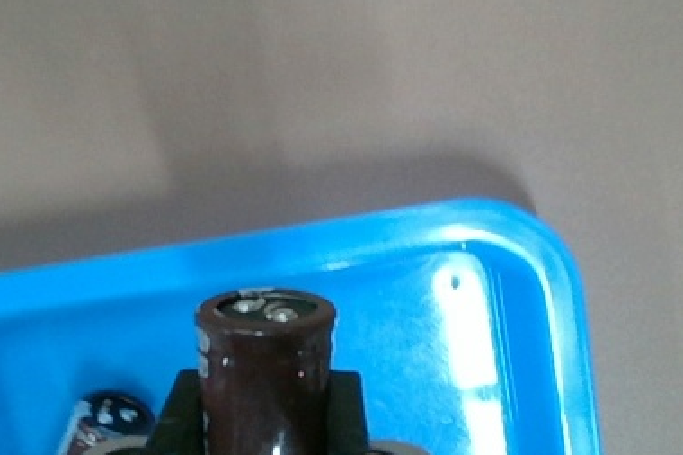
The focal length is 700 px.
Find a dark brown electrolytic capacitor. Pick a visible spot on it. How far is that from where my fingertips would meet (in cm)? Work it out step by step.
Where the fingertips would meet: pixel (267, 436), depth ≈ 16.4 cm
Dark brown electrolytic capacitor: pixel (263, 337), depth ≈ 12.8 cm
Forward = object depth - fingertip depth = 12.8 - 16.4 = -3.6 cm
Right of the fingertips ≈ 0.1 cm
Down from the fingertips ≈ -3.2 cm
Total distance = sqrt(forward^2 + right^2 + down^2) = sqrt((-3.6)^2 + 0.1^2 + (-3.2)^2) = 4.8 cm
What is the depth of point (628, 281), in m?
0.253
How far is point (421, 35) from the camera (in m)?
0.241
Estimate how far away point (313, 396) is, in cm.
13.3
